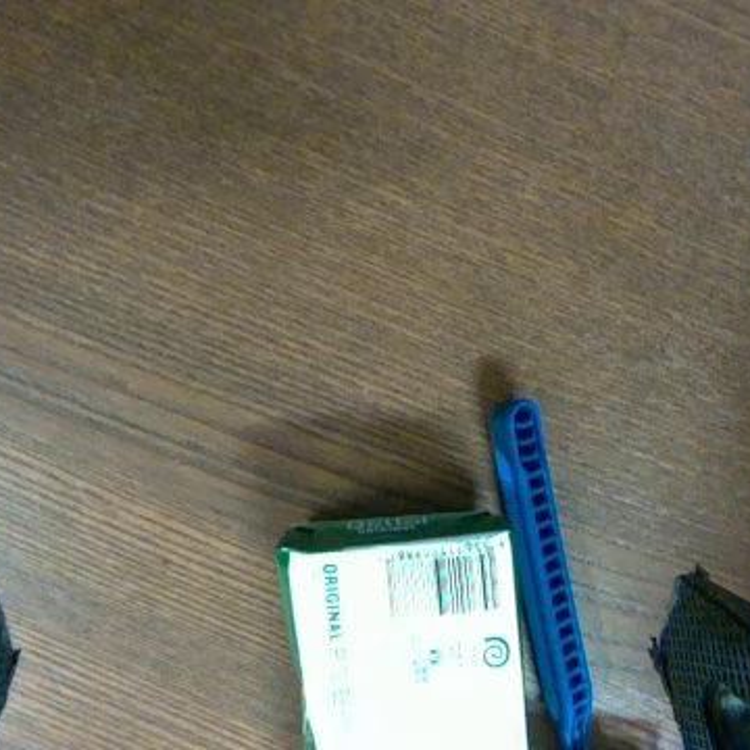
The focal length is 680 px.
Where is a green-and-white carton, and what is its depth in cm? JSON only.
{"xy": [396, 584], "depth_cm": 15.4}
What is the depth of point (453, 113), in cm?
18.1
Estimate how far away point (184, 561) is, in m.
0.18
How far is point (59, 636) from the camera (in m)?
0.18
